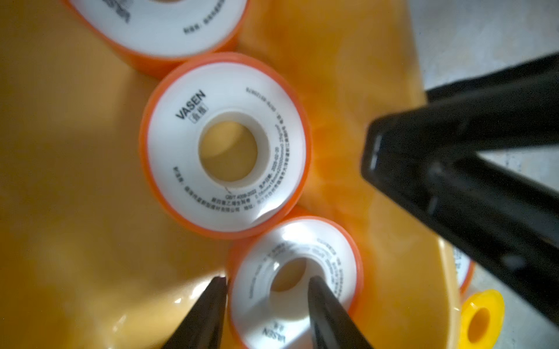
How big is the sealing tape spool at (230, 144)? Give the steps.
Real size ≈ 7.2 cm
Opposite edges: (144, 169), (307, 123)
Apparent size = √((307 - 144)² + (169 - 123)²) = 169 px
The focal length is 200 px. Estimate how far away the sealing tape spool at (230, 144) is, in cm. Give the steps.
Depth = focal length × real size / apparent size = 200 × 7.2 / 169 = 8.5 cm
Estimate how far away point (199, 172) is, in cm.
8.2
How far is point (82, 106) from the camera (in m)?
0.087
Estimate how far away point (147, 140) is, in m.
0.075
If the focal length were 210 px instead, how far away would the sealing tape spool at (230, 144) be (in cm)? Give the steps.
Depth = focal length × real size / apparent size = 210 × 7.2 / 169 = 8.9 cm
